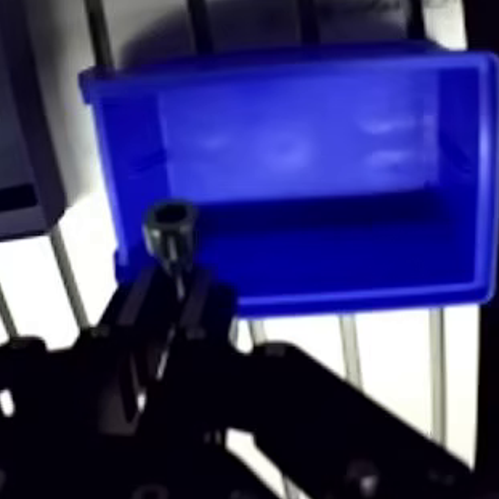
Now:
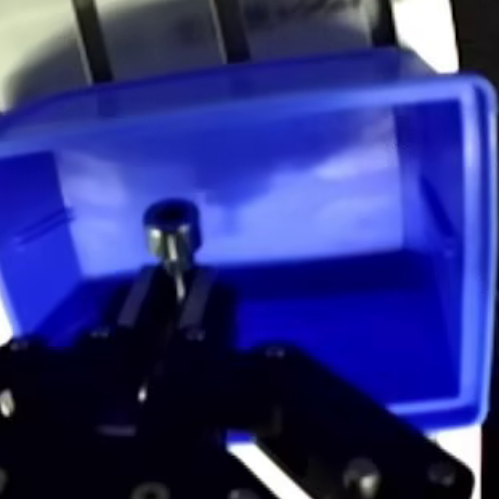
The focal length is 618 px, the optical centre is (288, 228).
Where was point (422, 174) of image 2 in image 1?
[444, 127]
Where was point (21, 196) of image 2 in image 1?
[136, 136]
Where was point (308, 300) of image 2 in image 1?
[353, 226]
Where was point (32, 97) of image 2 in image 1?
[146, 60]
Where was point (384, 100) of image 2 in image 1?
[432, 64]
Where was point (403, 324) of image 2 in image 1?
[427, 240]
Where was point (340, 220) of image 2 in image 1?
[378, 166]
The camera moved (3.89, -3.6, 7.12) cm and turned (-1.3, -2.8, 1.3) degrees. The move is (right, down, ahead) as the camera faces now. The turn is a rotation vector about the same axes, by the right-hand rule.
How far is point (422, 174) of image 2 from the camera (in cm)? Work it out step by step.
Same point in image 1: (444, 127)
Lens distortion: small
Corrected for the turn = (444, 127) rotated by (1.3, 2.8, -1.3) degrees = (475, 107)
Parallax in y = 107 - 174 = -67 px
Pixels from centre = 107 - 228 = -121 px
Depth = (focal length * move down - pixels from centre * move ahead) / parallax = (618 * (-3.6) - (-121) * 7.12) / (-67) = (-2224.8 - (-861.52)) / (-67) = -1363.28 / (-67) = 20.3 cm
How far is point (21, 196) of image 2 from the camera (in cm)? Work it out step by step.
Same point in image 1: (136, 136)
Lens distortion: too large to triangulate
Estimated depth: about 21.0 cm
